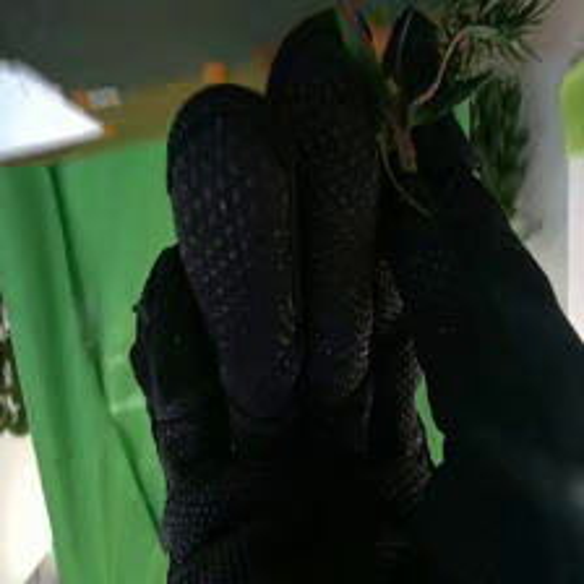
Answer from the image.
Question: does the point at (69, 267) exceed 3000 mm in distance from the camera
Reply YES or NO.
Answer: NO

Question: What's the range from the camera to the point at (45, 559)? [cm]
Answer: 317.1 cm

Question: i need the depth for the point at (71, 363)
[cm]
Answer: 120.3 cm

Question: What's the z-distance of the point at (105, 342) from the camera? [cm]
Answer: 121.8 cm

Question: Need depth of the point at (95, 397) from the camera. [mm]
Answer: 1216 mm

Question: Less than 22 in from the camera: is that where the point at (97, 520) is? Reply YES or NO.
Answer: NO

